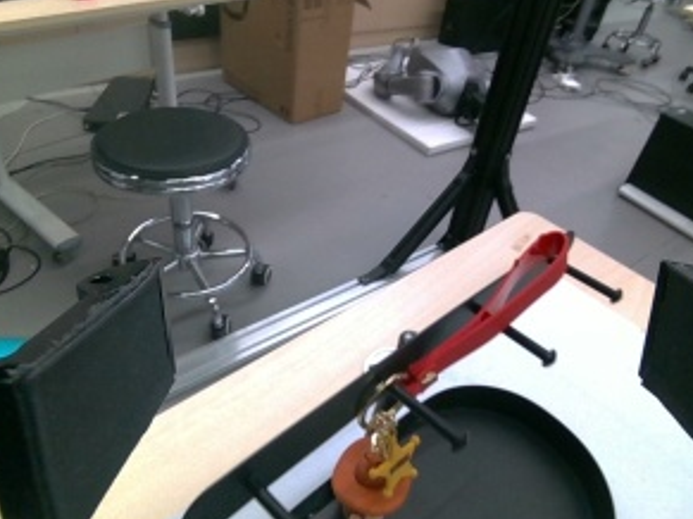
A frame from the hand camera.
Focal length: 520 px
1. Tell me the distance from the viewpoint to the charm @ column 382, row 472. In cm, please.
It's roughly 22.9 cm from the lens.
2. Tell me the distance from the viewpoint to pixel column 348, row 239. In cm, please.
It's roughly 160.9 cm from the lens.
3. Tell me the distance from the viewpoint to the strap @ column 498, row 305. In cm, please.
It's roughly 23.1 cm from the lens.
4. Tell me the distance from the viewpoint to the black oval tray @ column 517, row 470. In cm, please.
It's roughly 38.6 cm from the lens.
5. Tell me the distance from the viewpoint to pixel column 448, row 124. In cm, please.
It's roughly 222.4 cm from the lens.
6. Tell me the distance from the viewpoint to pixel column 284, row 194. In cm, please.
It's roughly 175.2 cm from the lens.
